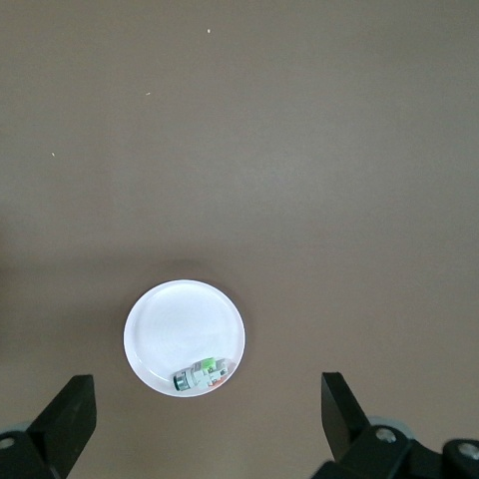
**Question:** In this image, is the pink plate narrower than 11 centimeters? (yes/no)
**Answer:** No.

